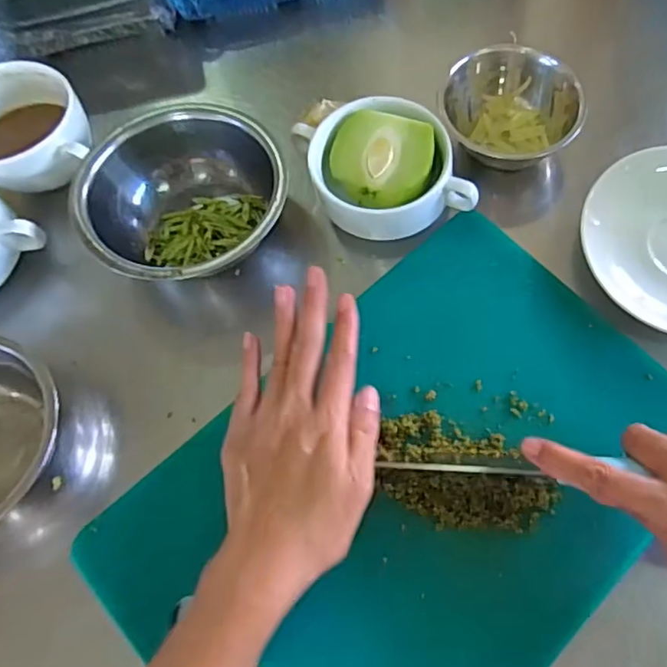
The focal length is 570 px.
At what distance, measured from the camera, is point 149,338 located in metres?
0.463

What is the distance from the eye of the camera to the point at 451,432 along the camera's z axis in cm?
36.4

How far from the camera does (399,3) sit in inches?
23.70

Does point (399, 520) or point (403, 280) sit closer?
point (399, 520)

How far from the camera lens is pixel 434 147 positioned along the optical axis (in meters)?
0.401

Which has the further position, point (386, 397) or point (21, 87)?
point (21, 87)

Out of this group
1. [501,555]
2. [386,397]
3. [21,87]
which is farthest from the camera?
[21,87]

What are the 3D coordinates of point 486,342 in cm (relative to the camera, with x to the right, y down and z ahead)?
(11.0, 0.7, 38.3)

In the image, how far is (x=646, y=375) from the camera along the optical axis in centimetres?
35.2

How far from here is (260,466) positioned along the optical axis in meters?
0.334

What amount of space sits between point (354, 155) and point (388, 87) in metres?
0.293

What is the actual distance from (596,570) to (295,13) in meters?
0.565

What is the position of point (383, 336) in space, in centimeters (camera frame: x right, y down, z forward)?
(4.0, 0.2, 39.9)

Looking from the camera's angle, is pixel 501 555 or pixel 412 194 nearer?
pixel 501 555

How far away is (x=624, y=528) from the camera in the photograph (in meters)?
0.321

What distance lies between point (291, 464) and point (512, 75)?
316mm

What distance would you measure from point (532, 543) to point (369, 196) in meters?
0.259

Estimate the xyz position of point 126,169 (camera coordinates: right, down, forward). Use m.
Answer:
(-0.139, -0.117, 0.447)

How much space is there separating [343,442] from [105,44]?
45.8cm

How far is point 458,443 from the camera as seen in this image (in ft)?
1.171

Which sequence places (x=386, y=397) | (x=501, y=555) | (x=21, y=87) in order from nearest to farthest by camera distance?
(x=501, y=555) < (x=386, y=397) < (x=21, y=87)

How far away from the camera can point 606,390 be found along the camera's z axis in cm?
35.6

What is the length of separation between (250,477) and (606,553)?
0.711 ft
